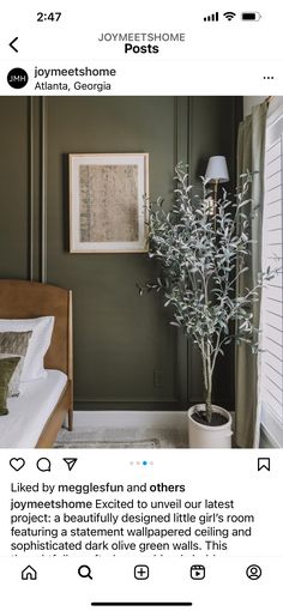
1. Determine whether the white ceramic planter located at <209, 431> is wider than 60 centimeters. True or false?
False.
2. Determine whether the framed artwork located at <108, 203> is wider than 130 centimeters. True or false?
False.
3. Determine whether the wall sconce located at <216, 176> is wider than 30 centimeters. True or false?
False.
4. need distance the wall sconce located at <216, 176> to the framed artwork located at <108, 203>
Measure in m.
0.934 meters.
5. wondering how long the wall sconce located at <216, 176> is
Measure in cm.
48.1 centimeters.
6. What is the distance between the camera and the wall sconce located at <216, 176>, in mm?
2972 millimeters.
